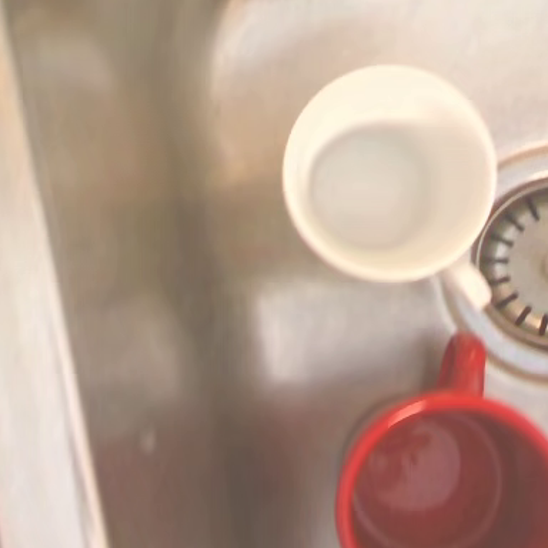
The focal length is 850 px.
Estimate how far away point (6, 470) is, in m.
0.232
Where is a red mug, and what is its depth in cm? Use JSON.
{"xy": [457, 503], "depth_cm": 42.3}
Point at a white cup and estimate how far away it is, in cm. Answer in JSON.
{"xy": [390, 159], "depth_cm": 41.2}
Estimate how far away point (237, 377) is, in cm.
42.6
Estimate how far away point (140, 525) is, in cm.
26.1
